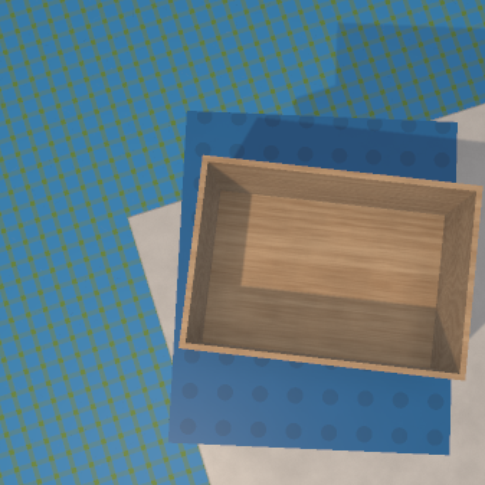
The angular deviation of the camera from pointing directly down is 8°.
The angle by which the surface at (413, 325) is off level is 0°.
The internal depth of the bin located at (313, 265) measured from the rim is 15 centimeters.
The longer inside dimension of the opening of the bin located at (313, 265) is 28 centimeters.
